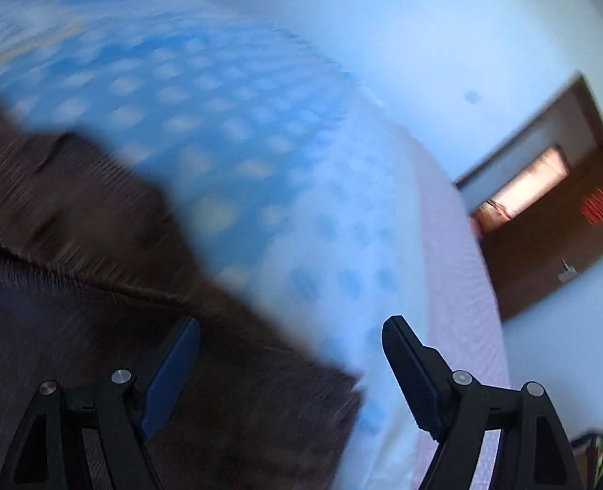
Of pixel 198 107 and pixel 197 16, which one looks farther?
pixel 197 16

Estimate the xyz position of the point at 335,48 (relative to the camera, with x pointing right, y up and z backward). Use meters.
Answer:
(0.237, 1.290, -1.525)

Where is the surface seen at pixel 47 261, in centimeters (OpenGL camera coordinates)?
(-13.5, -0.9, -10.5)

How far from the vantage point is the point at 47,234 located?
0.111 m

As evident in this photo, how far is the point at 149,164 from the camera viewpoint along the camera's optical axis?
7.47 inches

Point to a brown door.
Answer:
(562,221)

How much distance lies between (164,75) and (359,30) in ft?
5.693

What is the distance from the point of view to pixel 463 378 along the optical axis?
69mm

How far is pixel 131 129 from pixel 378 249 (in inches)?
11.48

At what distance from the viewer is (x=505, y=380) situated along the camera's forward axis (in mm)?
433

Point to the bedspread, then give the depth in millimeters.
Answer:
[194, 110], 262 millimeters

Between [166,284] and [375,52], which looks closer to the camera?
[166,284]

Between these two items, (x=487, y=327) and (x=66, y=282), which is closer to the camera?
(x=66, y=282)

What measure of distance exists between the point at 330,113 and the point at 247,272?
437mm

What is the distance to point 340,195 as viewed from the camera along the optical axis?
1.101ft

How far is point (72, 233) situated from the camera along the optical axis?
123 millimetres

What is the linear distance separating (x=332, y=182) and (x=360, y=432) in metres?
0.273

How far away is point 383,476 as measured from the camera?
0.163m

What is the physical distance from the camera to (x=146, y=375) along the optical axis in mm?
68
